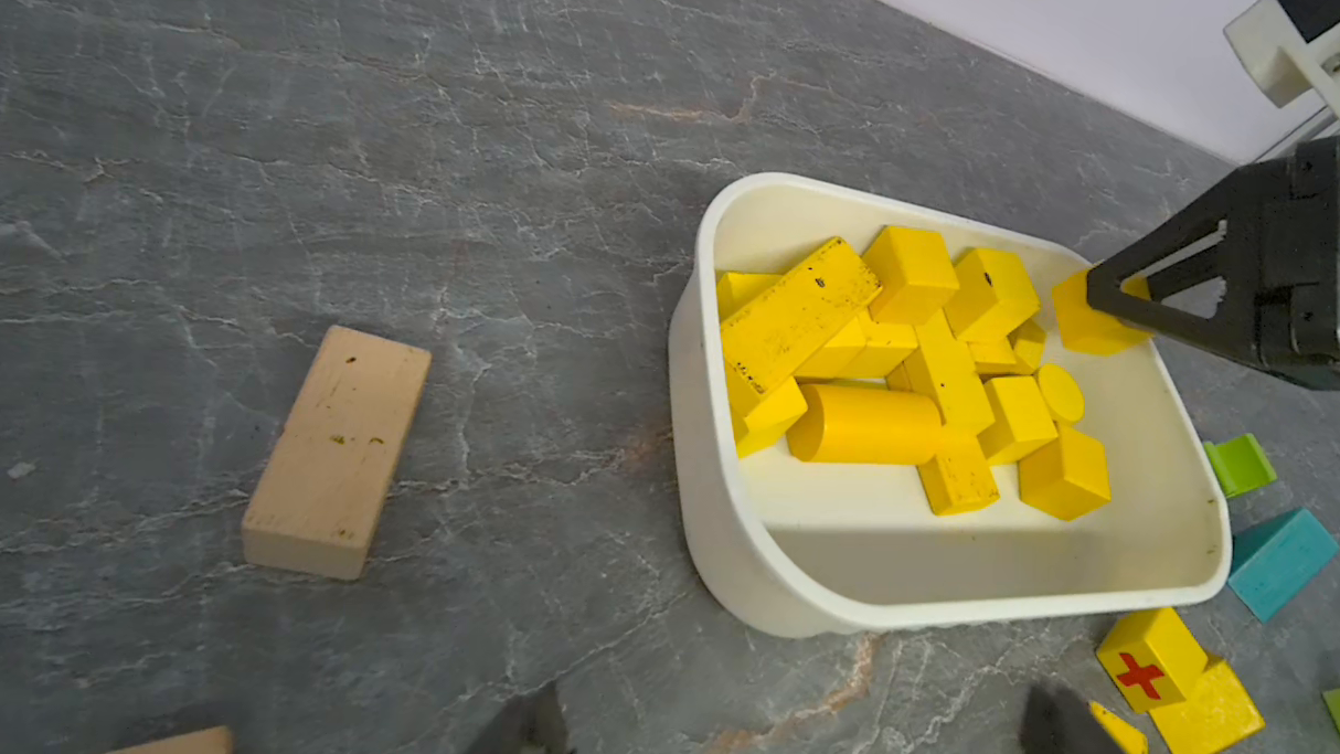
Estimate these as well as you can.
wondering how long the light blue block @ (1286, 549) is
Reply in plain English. The actual length of the light blue block @ (1286, 549) is close to 6.0 cm.
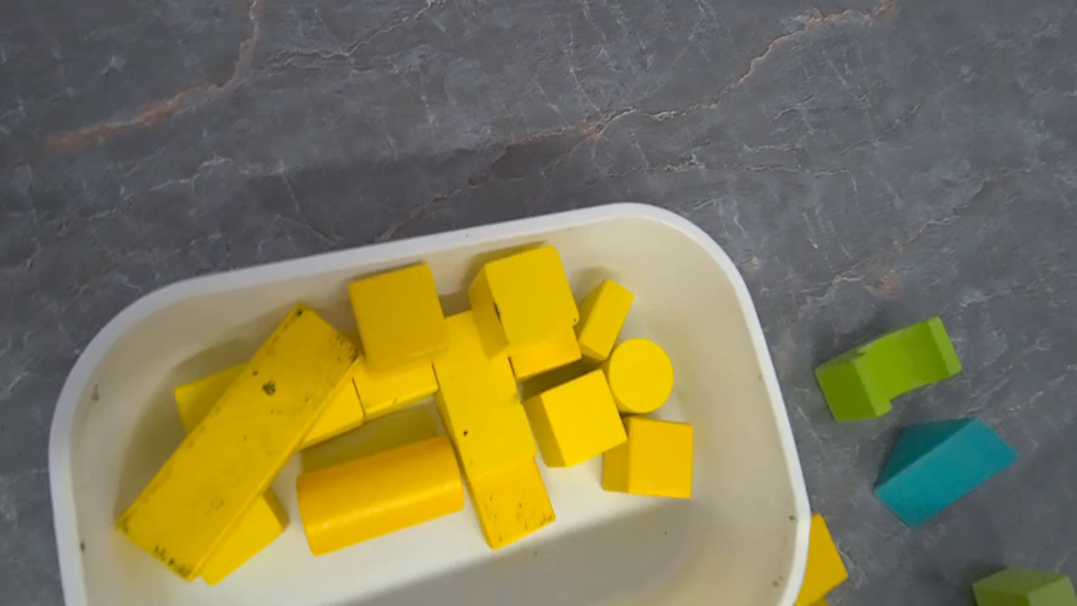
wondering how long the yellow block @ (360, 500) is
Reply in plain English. The actual length of the yellow block @ (360, 500) is close to 5.9 cm.
